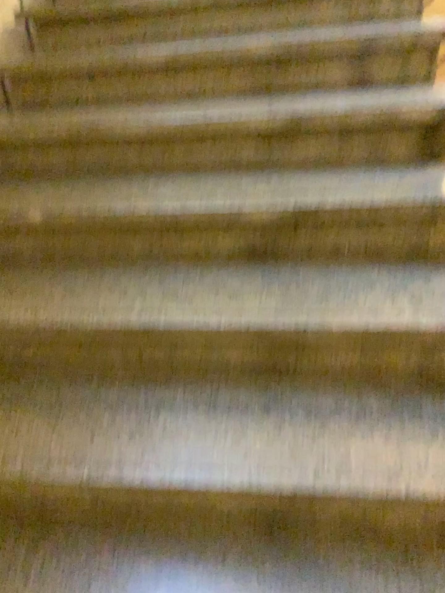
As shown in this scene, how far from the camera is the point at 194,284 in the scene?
1.32 metres

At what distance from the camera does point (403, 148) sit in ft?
4.70

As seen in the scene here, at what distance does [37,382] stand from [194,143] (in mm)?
844

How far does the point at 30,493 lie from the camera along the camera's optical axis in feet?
3.56

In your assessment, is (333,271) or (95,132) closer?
(333,271)

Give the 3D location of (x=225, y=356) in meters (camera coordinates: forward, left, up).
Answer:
(1.21, -0.01, -0.16)

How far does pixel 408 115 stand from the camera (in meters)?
1.40

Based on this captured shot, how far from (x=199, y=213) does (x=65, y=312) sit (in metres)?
0.44

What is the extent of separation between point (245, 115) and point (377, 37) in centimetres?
64

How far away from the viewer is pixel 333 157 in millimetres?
1477

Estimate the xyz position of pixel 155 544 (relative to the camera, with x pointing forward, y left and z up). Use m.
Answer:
(1.03, 0.14, -0.54)

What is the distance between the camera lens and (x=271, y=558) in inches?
38.9

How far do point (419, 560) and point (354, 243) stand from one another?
2.43 ft

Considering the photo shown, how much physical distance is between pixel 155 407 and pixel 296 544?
0.42 m

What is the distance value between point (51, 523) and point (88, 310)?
19.4 inches

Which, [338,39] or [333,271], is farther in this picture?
[338,39]

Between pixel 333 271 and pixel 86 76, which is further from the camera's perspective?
pixel 86 76

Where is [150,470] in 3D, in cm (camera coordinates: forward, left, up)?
(100, 14, -37)

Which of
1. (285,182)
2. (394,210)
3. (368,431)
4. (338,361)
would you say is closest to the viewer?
(368,431)

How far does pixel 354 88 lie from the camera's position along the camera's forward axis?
167 cm

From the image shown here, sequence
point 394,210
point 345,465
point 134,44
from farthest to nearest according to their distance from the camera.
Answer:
1. point 134,44
2. point 394,210
3. point 345,465

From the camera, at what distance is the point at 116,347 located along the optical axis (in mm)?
1240

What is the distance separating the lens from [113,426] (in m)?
1.12
